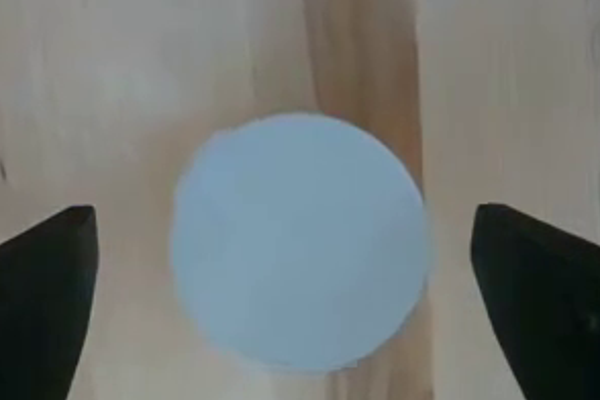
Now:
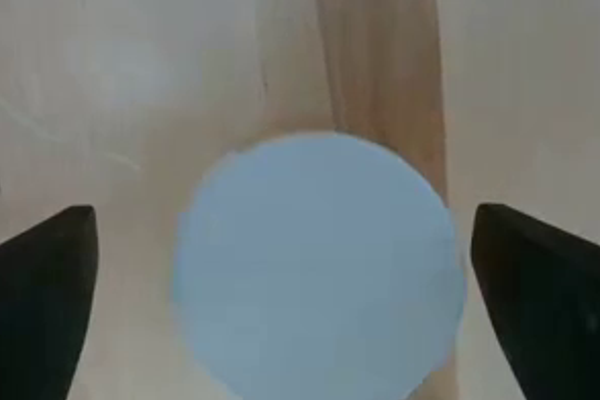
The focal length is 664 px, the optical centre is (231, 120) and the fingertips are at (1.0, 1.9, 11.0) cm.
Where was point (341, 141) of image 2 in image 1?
[323, 123]
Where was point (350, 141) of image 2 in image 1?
[330, 123]
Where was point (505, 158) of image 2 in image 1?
[478, 150]
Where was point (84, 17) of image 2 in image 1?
[87, 16]
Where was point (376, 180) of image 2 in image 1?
[352, 155]
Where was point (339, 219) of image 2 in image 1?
[319, 189]
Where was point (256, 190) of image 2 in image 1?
[244, 162]
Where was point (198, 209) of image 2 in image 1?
[193, 178]
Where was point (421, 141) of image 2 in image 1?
[401, 134]
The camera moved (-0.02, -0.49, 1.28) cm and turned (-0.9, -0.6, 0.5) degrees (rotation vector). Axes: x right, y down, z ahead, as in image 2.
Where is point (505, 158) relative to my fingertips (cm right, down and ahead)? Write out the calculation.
Same point in image 1: (478, 150)
Lens distortion: small
Without the rotation = (478, 150) rotated by (0.9, 0.6, -0.5) degrees = (486, 137)
Shift in y = 137 − 158 = -21 px
Pixels from centre = 137 − 120 = 17 px
Depth = (focal length × move down − pixels from centre × move ahead) ÷ shift = (664 × (-0.49) − 17 × 1.28) ÷ (-21) = (-325.36 − 21.76) ÷ (-21) = -347.12 ÷ (-21) = 16.5 cm
Right of the camera = (x − centre x) × depth ÷ focal length = (505 − 231) × 16.5 ÷ 664 = 6.8 cm
Down from the camera = (y − centre y) × depth ÷ focal length = (158 − 120) × 16.5 ÷ 664 = 0.9 cm
Offset = (right, down, depth) − fingertips = (6.8, 0.9, 16.5) − (1.0, 1.9, 11.0) = (5.8, -1.0, 5.5) cm
Is that point where the fingertips would close? no
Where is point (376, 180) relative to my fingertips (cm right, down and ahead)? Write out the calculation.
Same point in image 1: (352, 155)
Lens distortion: small
Without the rotation = (352, 155) rotated by (0.9, 0.6, -0.5) degrees = (359, 144)
Shift in y = 144 − 180 = -36 px
Pixels from centre = 144 − 120 = 24 px
Depth = (focal length × move down − pixels from centre × move ahead) ÷ shift = (664 × (-0.49) − 24 × 1.28) ÷ (-36) = (-325.36 − 30.72) ÷ (-36) = -356.08 ÷ (-36) = 9.9 cm
Right of the camera = (x − centre x) × depth ÷ focal length = (376 − 231) × 9.9 ÷ 664 = 2.2 cm
Down from the camera = (y − centre y) × depth ÷ focal length = (180 − 120) × 9.9 ÷ 664 = 0.9 cm
Offset = (right, down, depth) − fingertips = (2.2, 0.9, 9.9) − (1.0, 1.9, 11.0) = (1.2, -1.0, -1.1) cm
Is that point where the fingertips would close? maybe
